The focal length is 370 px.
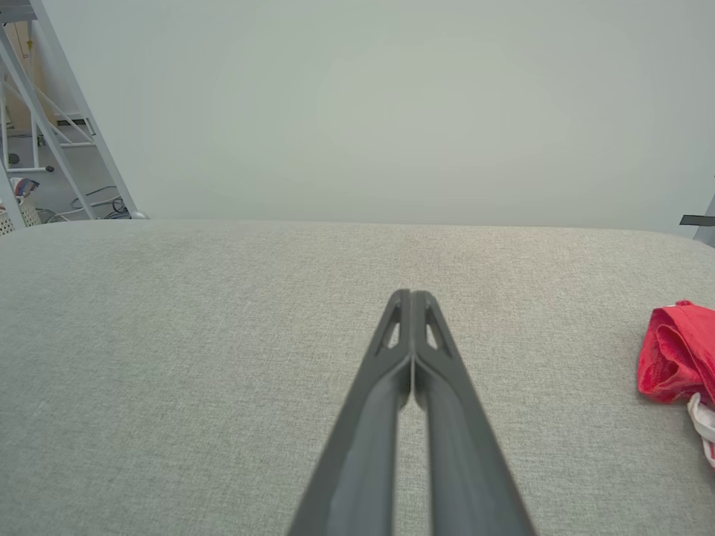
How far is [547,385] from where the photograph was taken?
26.1cm

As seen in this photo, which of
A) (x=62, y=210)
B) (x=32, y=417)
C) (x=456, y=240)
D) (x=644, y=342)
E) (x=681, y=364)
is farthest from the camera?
(x=62, y=210)

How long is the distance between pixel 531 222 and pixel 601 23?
0.326 meters

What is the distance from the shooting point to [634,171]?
1.858 ft

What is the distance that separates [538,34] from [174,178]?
0.743 meters

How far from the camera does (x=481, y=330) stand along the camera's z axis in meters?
0.312

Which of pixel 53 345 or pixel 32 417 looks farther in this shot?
pixel 53 345

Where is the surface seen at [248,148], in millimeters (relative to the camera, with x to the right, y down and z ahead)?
(-209, -231, 735)

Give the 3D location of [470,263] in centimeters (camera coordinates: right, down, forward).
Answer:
(12.6, -0.4, 39.9)

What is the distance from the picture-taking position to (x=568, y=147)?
0.574m

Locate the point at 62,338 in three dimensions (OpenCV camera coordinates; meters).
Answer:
(-0.274, 0.066, 0.365)

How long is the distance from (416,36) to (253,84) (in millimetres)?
292

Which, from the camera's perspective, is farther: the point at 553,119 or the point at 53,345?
the point at 553,119

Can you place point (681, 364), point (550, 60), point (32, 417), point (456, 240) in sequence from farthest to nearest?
point (550, 60)
point (456, 240)
point (32, 417)
point (681, 364)

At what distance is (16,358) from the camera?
350mm

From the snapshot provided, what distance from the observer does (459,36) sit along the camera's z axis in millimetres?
526

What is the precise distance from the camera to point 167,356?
12.92 inches

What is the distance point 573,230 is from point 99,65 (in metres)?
0.868

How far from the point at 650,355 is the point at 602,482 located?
0.374 feet

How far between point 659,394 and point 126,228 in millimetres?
658

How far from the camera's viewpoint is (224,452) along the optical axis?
255 mm

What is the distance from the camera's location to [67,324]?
0.380 meters
